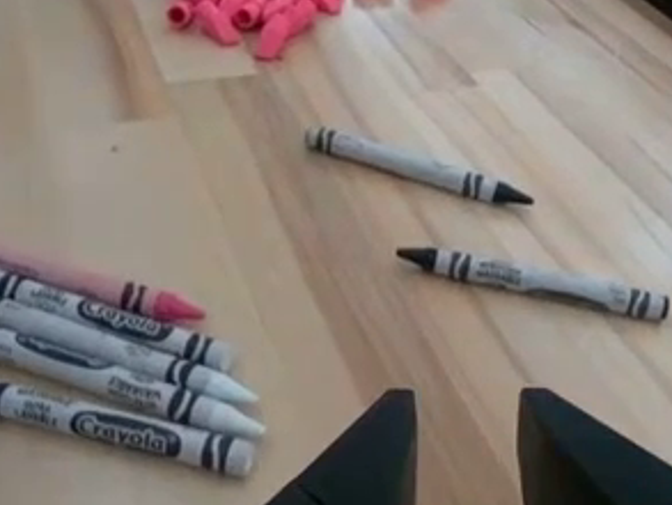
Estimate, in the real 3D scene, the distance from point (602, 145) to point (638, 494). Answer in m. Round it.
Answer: About 0.27 m, straight-line.
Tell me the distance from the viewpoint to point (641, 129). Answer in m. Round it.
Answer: 0.33 m, roughly.
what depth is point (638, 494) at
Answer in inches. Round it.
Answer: The depth is 3 in.
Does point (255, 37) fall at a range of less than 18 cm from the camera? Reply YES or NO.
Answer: NO.
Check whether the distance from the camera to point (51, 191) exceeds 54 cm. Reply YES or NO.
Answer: NO.
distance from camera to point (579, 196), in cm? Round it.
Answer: It's 29 cm away.
